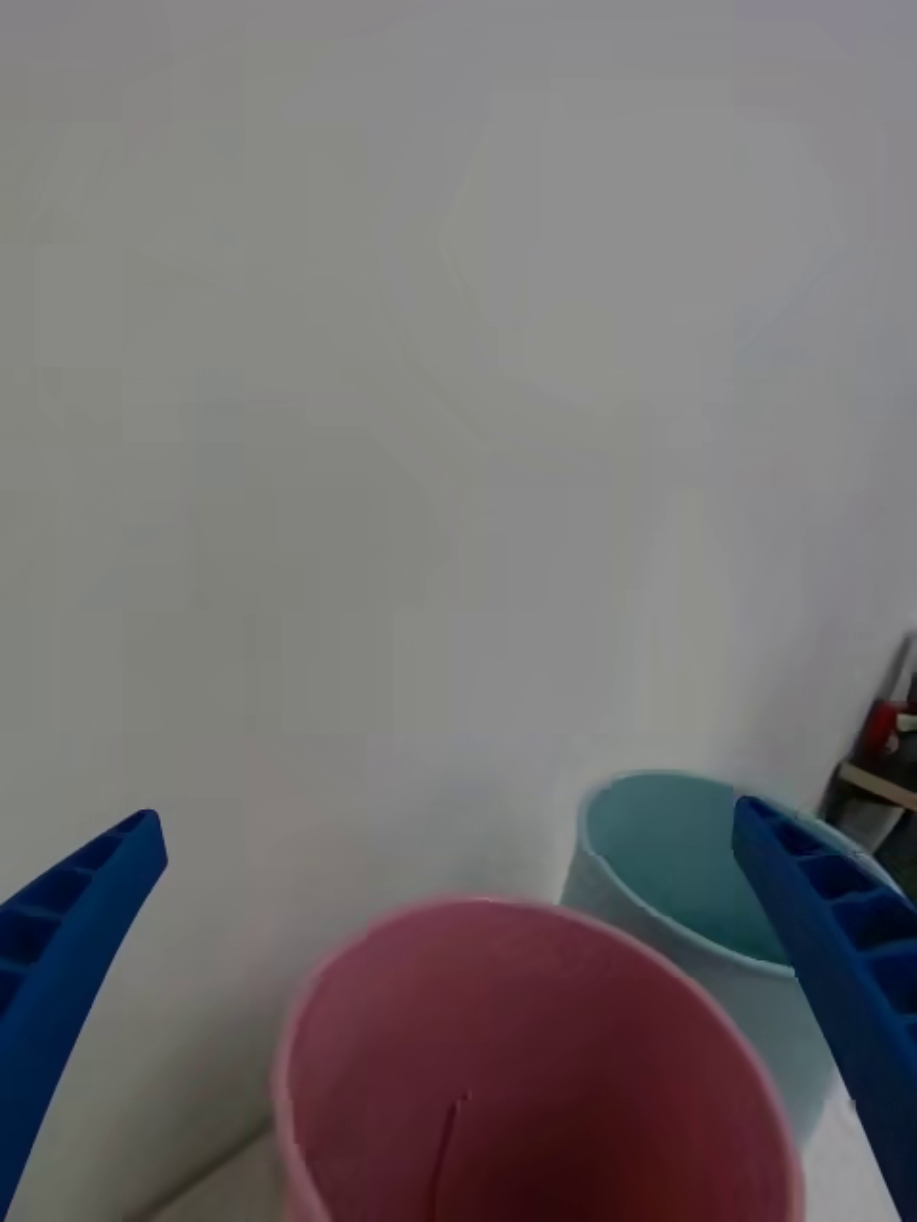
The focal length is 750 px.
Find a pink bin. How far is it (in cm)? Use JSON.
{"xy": [453, 1058], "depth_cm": 31.9}
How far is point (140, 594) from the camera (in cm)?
25.4
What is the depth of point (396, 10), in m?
0.248
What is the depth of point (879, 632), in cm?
114.7
